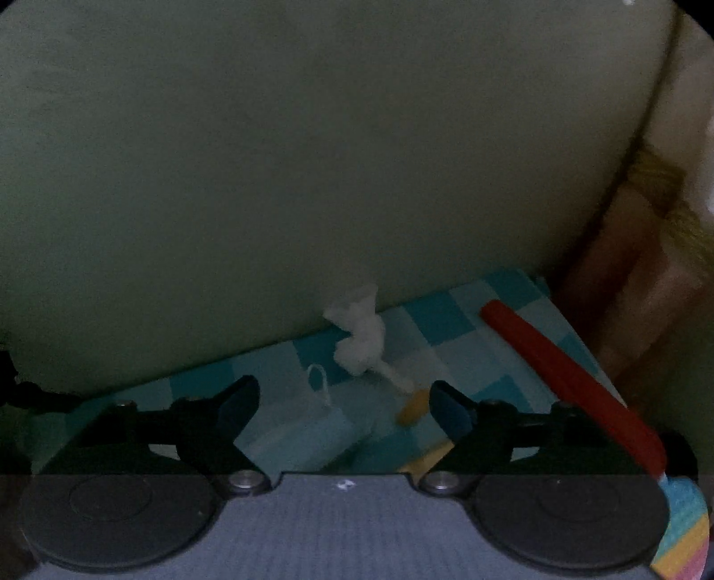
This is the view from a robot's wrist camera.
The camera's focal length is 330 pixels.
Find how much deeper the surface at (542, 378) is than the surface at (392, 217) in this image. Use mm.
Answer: 49 mm
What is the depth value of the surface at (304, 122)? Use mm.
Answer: 146 mm
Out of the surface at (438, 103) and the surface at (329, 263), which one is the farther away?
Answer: the surface at (329, 263)
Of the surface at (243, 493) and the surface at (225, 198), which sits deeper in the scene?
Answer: the surface at (225, 198)
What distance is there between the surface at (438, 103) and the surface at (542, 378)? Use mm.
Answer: 252 mm
